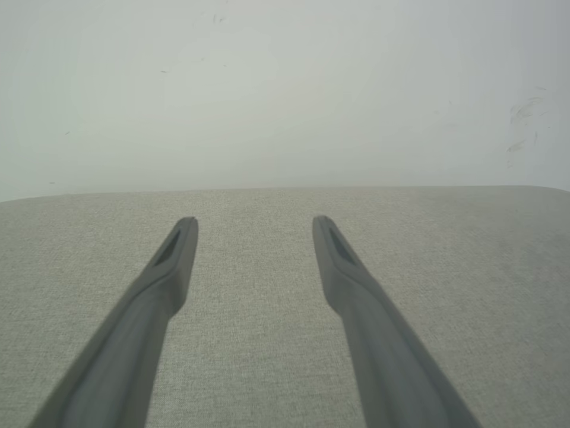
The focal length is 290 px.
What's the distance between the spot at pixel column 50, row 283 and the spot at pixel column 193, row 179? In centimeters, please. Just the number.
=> 41.7
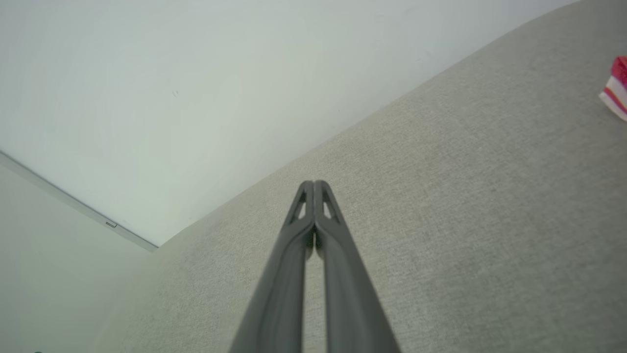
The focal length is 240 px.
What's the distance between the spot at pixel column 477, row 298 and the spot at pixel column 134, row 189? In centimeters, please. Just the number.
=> 98.1
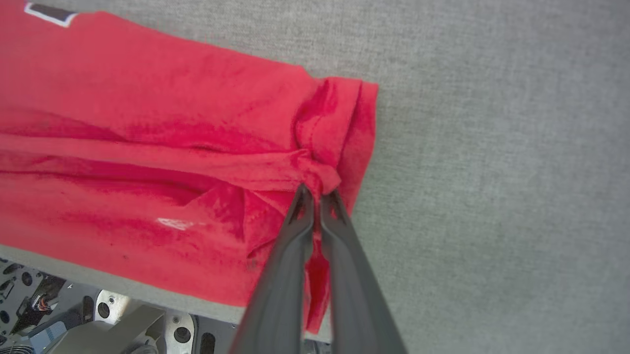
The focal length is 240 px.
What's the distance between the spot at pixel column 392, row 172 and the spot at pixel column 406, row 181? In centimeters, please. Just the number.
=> 0.8
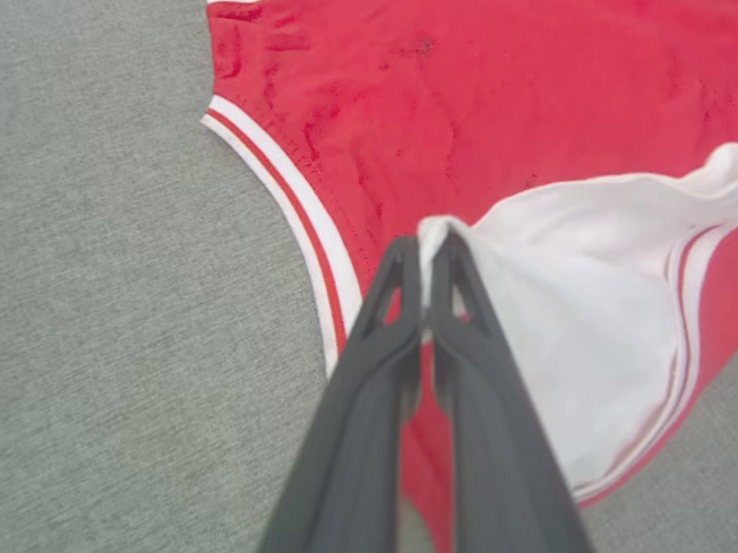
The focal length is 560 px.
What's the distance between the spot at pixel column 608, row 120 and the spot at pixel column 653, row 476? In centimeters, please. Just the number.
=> 15.1
